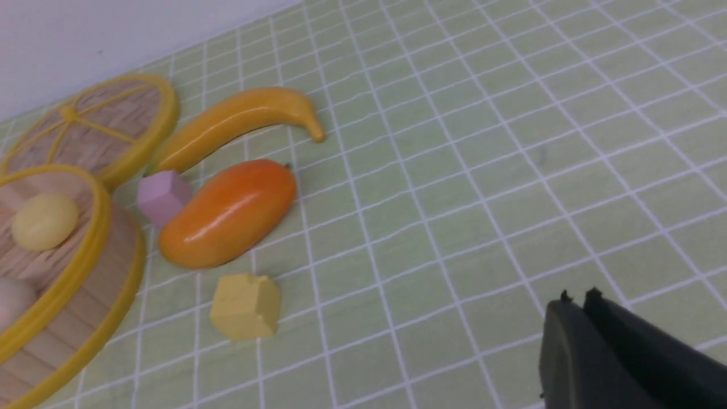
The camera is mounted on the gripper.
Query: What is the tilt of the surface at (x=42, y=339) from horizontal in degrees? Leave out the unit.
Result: 88
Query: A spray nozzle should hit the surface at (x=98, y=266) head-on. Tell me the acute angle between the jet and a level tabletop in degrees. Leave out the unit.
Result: 4
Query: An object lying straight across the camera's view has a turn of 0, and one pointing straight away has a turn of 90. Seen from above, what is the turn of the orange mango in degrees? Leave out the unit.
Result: 38
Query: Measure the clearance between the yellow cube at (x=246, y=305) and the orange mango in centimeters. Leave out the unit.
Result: 4.1
